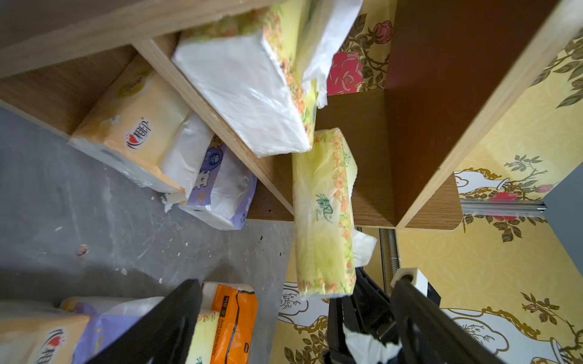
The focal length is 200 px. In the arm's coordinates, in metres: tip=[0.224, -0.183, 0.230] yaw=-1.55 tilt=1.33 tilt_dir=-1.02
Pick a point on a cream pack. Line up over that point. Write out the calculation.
Cream pack: pixel (135, 139)
Where the gripper would land: (14, 251)
Offset right in the picture: about 0.039 m
Offset up in the picture: about 0.086 m
Picture right, in the arm's axes = (cos(yaw), sin(yaw)) = (cos(-1.55), sin(-1.55)) = (0.021, -1.000)
Picture up, in the arm's axes = (-sin(yaw), cos(yaw)) = (1.000, 0.021)
Move = offset right * picture right + offset up * picture up = 0.039 * (0.021, -1.000) + 0.086 * (1.000, 0.021) = (0.087, -0.037) m
Target = tip + move = (0.224, -0.183) + (0.087, -0.037) = (0.311, -0.220) m
Distance to move = sqrt(0.087^2 + (-0.037)^2) = 0.095 m
Lined up before the move (within 0.02 m)? 0.095 >= 0.02, so no
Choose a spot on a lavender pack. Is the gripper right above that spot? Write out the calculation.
Lavender pack: pixel (220, 186)
Where the gripper would land: (14, 251)
Offset right in the picture: about 0.131 m
Offset up in the picture: about 0.046 m
Picture right, in the arm's axes = (cos(yaw), sin(yaw)) = (cos(-1.55), sin(-1.55)) = (0.021, -1.000)
Picture up, in the arm's axes = (-sin(yaw), cos(yaw)) = (1.000, 0.021)
Move = offset right * picture right + offset up * picture up = 0.131 * (0.021, -1.000) + 0.046 * (1.000, 0.021) = (0.049, -0.130) m
Target = tip + move = (0.224, -0.183) + (0.049, -0.130) = (0.273, -0.313) m
Distance to move = sqrt(0.049^2 + (-0.130)^2) = 0.139 m
Lined up (within 0.02 m)? 0.139 >= 0.02, so no
